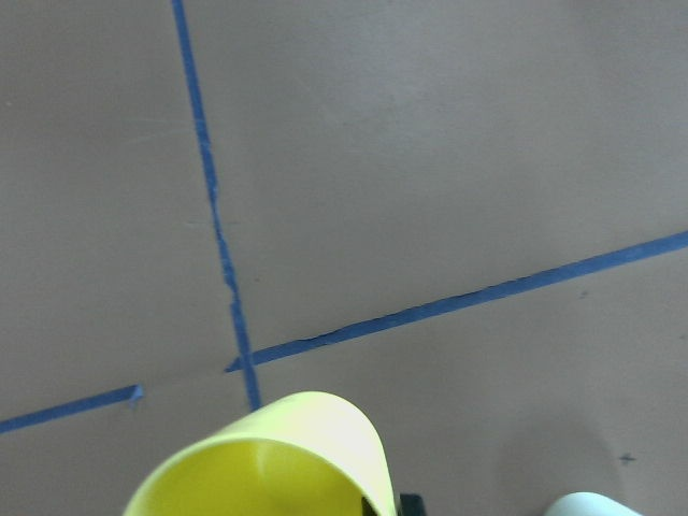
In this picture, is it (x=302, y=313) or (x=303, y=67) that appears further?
(x=303, y=67)

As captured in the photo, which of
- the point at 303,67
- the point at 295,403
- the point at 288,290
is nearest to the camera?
the point at 295,403

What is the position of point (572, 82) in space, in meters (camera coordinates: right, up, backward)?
(0.162, 0.125, -0.355)

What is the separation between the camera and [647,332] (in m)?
0.323

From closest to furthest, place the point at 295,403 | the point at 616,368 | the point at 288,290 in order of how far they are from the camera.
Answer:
1. the point at 295,403
2. the point at 616,368
3. the point at 288,290

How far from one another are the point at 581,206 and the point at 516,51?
0.125 m

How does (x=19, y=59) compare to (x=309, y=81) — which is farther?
(x=19, y=59)

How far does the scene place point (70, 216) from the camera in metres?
0.423

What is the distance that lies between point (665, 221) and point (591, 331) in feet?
0.289

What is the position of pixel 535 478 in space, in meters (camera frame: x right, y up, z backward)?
(0.124, -0.145, -0.324)

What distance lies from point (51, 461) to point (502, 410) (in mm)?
351

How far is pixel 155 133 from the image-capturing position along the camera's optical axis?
1.371 ft

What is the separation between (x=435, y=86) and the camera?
1.230ft

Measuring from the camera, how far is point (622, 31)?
0.353 metres

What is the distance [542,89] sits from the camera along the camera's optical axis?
359mm

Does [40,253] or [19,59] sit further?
[19,59]

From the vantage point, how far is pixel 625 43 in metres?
0.352

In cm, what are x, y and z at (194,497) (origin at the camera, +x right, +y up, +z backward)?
(-5.2, -8.3, -17.2)

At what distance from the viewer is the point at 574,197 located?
344 millimetres

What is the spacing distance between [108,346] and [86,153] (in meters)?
0.168

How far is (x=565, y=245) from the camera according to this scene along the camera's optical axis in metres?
0.340

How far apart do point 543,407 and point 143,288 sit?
31.1 cm

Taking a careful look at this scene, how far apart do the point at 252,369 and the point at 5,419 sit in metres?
0.219
